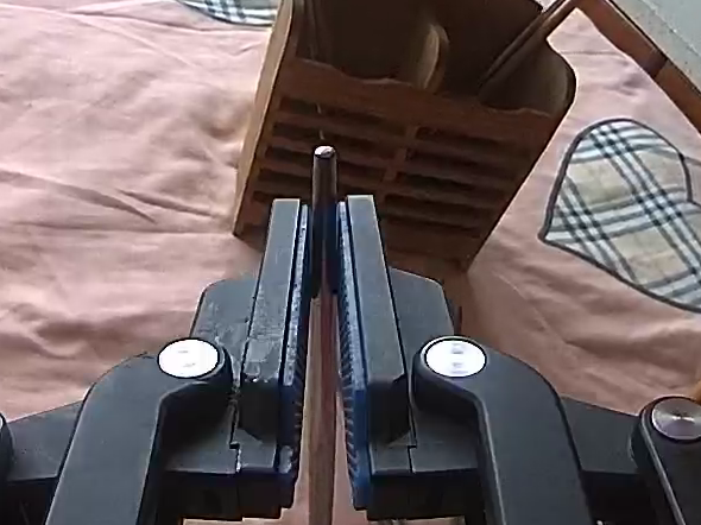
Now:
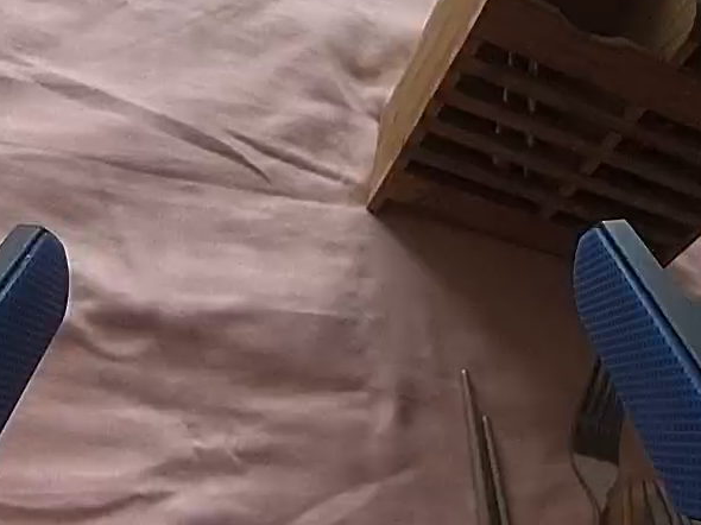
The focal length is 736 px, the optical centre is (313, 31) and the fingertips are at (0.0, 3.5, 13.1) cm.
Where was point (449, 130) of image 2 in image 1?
[277, 164]
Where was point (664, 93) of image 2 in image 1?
[430, 113]
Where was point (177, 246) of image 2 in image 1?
[94, 276]
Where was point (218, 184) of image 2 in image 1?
[117, 230]
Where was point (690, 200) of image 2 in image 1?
[482, 189]
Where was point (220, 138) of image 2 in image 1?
[114, 196]
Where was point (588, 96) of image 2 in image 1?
[373, 125]
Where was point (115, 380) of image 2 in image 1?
[63, 372]
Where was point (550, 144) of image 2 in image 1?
[354, 164]
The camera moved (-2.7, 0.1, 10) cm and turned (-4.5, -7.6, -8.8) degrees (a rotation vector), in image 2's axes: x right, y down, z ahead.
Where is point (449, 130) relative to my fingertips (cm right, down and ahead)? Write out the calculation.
Same point in image 1: (277, 164)
Lens distortion: small
Corrected for the turn = (277, 164) rotated by (4.5, 7.6, 8.8) degrees = (359, 106)
Disparity in x = 359 − 449 = -90 px
Pixels from centre = 359 − 313 = 46 px
Depth = (focal length × move right − pixels from centre × move ahead) / disparity = (736 × (-2.7) − 46 × 10) / (-90) = (-1987.2 − 460) / (-90) = -2447.2 / (-90) = 27.2 cm
Right of the camera = (x − centre x) × depth / focal length = (449 − 313) × 27.2 / 736 = 5.0 cm
Down from the camera = (y − centre y) × depth / focal length = (130 − 31) × 27.2 / 736 = 3.7 cm
Offset = (right, down, depth) − fingertips = (5.0, 3.7, 27.2) − (0.0, 3.5, 13.1) = (5.0, 0.2, 14.1) cm
Would closing now pinch that exact spot? no
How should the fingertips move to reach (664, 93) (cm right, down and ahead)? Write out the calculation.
Same point in image 1: (430, 113)
Lens distortion: too large to triangulate
Depth ≈ 23.6 cm
Right of the camera ≈ 12.3 cm
Down from the camera ≈ 2.2 cm
Offset = (right, down, depth) − fingertips = (12.3, 2.2, 23.6) − (0.0, 3.5, 13.1) = (12.3, -1.3, 10.5) cm
Would closing now pinch that exact spot? no
